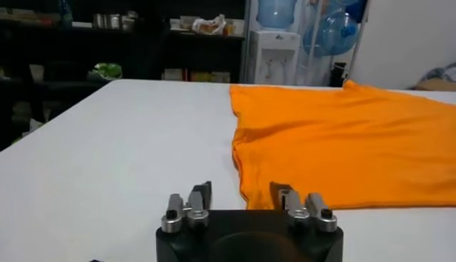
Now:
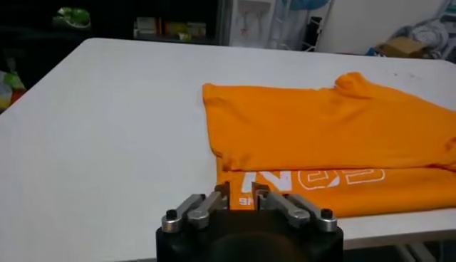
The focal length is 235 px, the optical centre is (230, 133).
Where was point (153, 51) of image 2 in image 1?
[181, 90]
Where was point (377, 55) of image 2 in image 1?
hidden
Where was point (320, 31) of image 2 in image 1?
[346, 76]
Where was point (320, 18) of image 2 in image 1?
[345, 63]
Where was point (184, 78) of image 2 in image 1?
[217, 115]
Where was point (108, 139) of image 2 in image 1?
[120, 187]
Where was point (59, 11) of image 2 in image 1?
[95, 66]
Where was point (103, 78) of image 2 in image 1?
[124, 116]
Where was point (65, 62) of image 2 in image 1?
[87, 100]
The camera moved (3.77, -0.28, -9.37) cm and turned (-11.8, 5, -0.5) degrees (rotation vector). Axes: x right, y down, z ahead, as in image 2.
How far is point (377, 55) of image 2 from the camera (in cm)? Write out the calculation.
In image 1: hidden, so can't triangulate
Depth: about 209.9 cm
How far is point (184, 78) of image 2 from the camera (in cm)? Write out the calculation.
In image 1: (217, 115)
Lens distortion: small
Without the rotation = (217, 115) rotated by (11.8, -5, 0.5) degrees = (196, 64)
Disparity in y = 64 - 78 = -14 px
Pixels from centre = 64 - 133 = -69 px
Depth = (focal length * move down - pixels from centre * move ahead) / disparity = (235 * (-0.28) - (-69) * (-9.37)) / (-14) = (-65.8 - 646.53) / (-14) = -712.33 / (-14) = 50.9 cm
